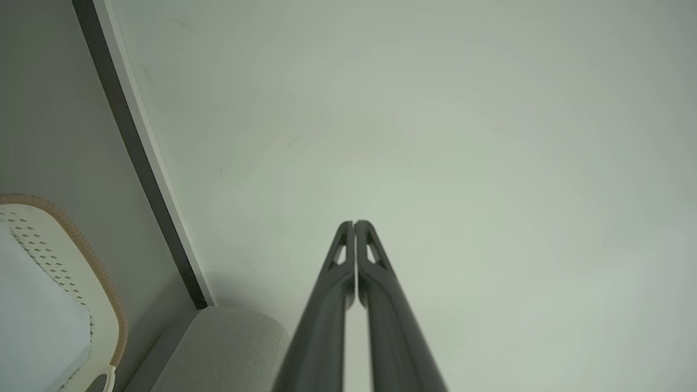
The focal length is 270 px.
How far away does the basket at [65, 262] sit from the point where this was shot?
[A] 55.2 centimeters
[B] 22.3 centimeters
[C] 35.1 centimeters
[C] 35.1 centimeters
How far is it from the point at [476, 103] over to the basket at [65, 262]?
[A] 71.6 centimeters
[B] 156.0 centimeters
[A] 71.6 centimeters
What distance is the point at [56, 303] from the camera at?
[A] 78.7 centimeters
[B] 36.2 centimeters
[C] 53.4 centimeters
[B] 36.2 centimeters
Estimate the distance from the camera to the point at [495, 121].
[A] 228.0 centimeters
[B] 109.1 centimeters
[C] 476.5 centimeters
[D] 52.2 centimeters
[D] 52.2 centimeters
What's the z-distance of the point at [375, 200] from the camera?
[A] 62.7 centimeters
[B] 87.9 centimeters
[A] 62.7 centimeters
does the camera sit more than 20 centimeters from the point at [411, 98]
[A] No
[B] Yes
[B] Yes
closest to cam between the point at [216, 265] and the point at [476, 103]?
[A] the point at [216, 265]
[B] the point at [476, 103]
[B] the point at [476, 103]
